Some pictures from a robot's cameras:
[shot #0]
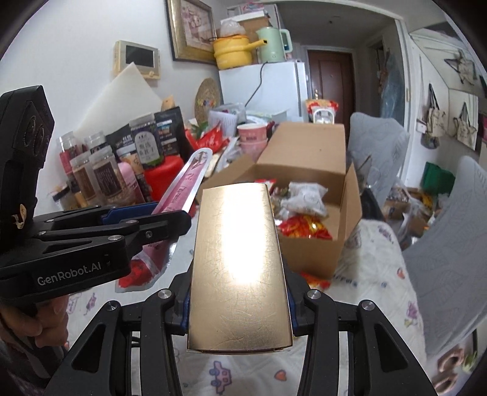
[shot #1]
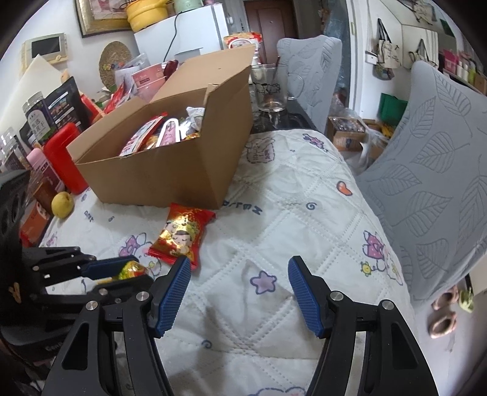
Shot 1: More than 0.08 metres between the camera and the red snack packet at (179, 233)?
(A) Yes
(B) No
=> (A) Yes
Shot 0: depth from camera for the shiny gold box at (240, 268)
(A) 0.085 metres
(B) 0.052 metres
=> (A) 0.085 metres
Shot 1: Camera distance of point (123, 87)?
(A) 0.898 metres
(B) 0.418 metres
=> (B) 0.418 metres
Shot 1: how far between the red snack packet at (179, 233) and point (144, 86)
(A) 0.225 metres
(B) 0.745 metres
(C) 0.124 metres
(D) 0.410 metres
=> (D) 0.410 metres
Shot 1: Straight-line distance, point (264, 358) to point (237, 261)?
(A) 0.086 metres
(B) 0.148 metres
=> (A) 0.086 metres
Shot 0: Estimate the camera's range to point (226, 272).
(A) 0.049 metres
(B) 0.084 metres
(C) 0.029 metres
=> (B) 0.084 metres
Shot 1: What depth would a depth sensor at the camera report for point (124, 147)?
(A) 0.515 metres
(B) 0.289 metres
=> (B) 0.289 metres
